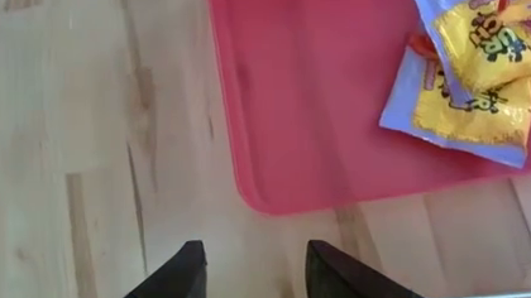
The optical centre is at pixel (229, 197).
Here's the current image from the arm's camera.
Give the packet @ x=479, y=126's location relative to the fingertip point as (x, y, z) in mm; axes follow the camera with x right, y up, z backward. (136, 57, -127)
